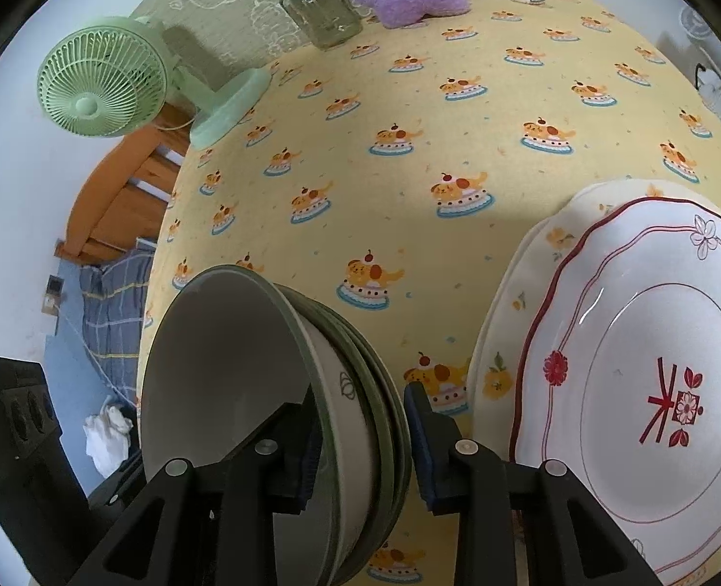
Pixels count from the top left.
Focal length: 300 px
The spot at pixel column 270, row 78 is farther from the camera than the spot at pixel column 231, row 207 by 7.4 cm.
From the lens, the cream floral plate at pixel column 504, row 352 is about 10.3 cm away.
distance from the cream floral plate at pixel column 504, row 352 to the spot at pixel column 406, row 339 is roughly 6.9 cm
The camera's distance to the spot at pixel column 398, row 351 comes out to 16.5 cm.
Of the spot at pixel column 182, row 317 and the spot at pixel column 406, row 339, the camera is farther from the spot at pixel column 406, row 339.
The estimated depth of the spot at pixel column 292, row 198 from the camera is 24.0 cm.
